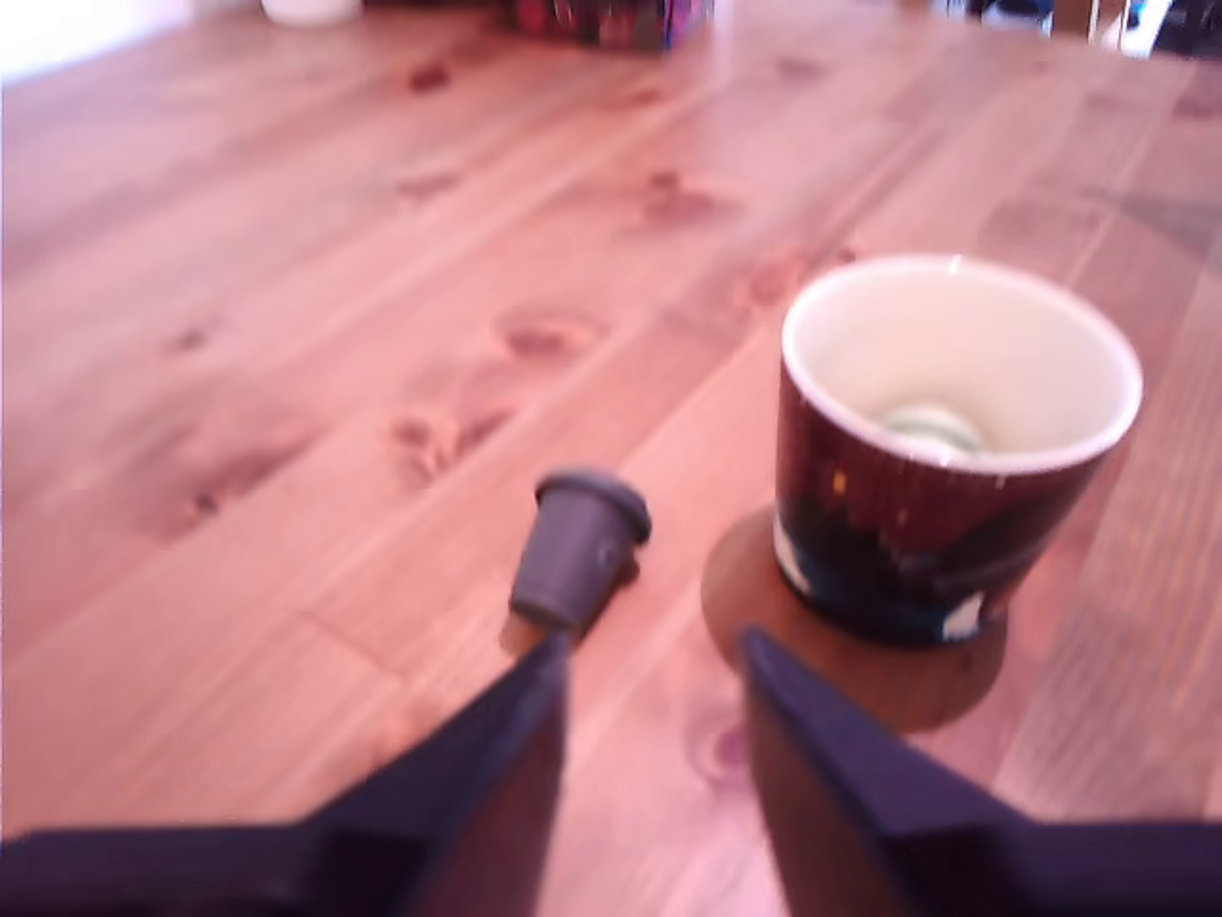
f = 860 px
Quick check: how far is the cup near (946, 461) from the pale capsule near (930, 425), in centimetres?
~7.2 centimetres
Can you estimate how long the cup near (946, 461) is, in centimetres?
It's about 10.4 centimetres long.
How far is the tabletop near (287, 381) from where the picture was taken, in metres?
Somewhere near 0.326 metres.
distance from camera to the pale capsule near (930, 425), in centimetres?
That's 24.9 centimetres.
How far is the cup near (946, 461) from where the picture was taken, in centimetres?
18.2 centimetres or so.
